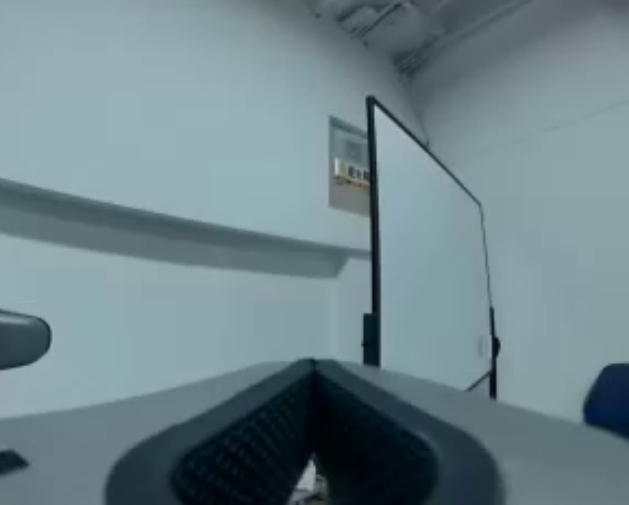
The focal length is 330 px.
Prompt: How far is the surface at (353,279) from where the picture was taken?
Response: 1.83 metres

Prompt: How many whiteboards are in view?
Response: Just one.

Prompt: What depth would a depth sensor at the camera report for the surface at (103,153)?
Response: 0.99 metres

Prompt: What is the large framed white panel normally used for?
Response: It is normally used for writing and drawing on with erasable markers.

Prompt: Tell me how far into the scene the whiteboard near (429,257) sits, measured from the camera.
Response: 1.01 metres

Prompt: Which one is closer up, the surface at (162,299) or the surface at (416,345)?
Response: the surface at (416,345)

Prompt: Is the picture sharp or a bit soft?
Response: A bit soft and blurry.

